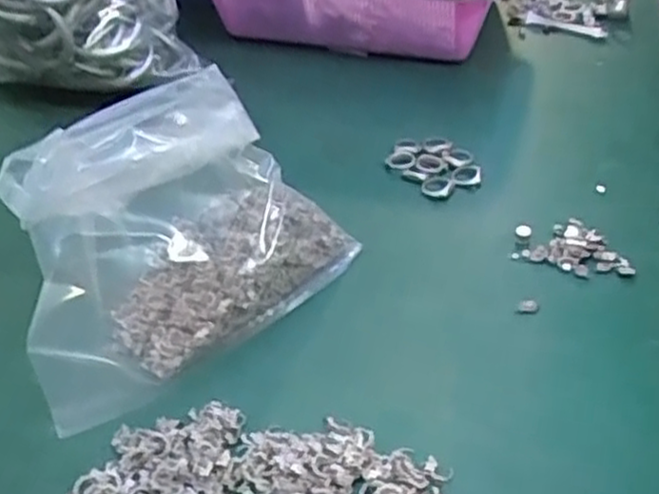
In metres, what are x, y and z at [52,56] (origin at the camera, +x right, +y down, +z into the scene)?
(-0.225, -0.155, 0.624)

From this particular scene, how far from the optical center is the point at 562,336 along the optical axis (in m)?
0.44

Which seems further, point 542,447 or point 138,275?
point 138,275

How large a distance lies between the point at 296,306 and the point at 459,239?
12.1 cm

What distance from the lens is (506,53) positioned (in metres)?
0.67

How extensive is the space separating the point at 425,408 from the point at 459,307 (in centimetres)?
7.8

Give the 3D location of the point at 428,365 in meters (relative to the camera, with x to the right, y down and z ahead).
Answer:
(0.057, 0.069, 0.435)

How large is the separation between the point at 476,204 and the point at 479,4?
174mm

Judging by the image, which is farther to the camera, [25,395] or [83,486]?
[25,395]

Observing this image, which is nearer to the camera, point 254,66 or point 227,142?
point 227,142

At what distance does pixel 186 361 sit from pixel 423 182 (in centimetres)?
22.1

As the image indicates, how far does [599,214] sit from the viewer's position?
50.7 cm

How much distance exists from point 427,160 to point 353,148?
61mm

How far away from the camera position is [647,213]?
0.50 m

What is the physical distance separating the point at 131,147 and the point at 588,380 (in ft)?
0.91

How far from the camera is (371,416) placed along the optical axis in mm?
407

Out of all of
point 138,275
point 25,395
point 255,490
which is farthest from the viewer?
point 138,275

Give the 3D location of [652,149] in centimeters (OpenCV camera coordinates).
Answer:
(23.7, -7.1, 54.4)

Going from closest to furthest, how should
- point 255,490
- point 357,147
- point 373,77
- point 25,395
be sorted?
point 255,490 → point 25,395 → point 357,147 → point 373,77

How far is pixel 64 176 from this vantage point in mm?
382

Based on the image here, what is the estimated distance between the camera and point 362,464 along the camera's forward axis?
38.0 cm

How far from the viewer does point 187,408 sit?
418 millimetres

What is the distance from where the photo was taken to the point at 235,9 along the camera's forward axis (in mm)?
722
